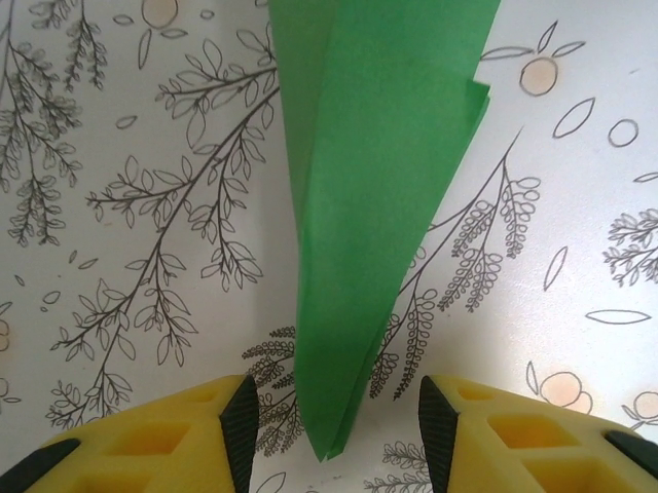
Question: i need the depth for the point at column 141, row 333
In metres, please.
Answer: ~0.104 m

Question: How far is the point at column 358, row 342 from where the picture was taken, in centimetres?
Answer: ~9.8 cm

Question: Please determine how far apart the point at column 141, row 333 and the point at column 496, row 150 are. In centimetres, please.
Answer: ~9.9 cm

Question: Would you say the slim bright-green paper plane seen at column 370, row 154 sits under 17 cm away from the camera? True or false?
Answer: true

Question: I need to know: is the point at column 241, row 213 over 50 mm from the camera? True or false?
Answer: true

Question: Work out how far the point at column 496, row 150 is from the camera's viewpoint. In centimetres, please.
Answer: ~9.2 cm

